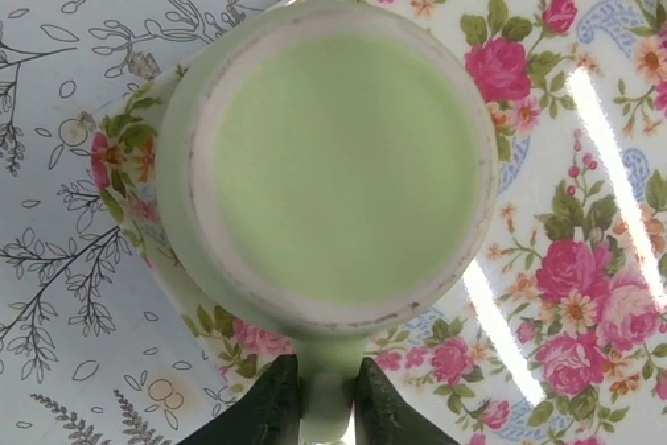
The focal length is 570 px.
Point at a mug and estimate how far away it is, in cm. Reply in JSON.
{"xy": [325, 239], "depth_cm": 10.2}
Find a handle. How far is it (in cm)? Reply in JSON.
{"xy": [325, 365], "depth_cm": 13.0}
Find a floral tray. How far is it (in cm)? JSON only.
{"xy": [625, 347], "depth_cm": 23.0}
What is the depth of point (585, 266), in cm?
22.2
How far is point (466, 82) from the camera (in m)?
0.102
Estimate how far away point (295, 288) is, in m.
0.102
